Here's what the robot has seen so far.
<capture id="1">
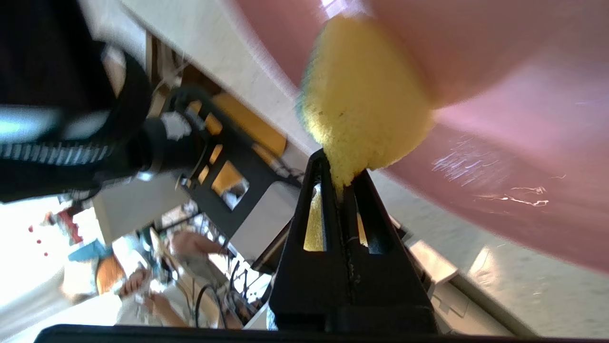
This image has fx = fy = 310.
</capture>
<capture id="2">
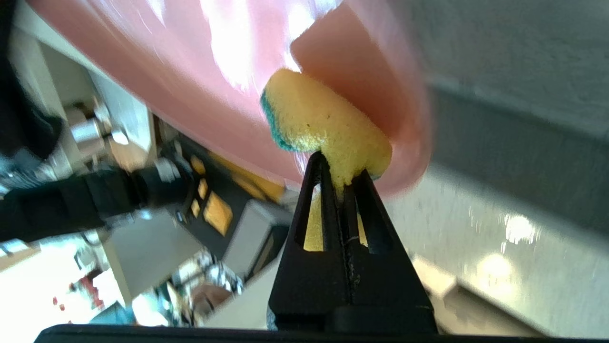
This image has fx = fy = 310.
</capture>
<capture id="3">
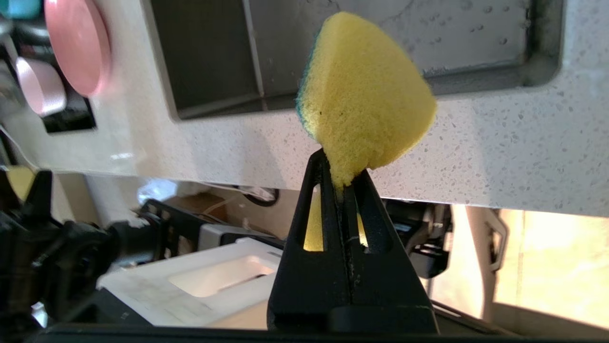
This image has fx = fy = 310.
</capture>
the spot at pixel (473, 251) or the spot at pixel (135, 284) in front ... spot at pixel (135, 284)
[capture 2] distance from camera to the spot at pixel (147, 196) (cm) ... 47
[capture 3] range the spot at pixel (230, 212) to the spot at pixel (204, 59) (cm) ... 146
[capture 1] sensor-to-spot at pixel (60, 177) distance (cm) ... 30
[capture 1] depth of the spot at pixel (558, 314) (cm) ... 22
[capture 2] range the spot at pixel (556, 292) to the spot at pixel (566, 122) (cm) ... 14
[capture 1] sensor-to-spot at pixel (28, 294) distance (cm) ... 343
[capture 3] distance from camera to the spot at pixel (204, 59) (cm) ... 56
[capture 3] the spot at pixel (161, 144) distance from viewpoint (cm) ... 55
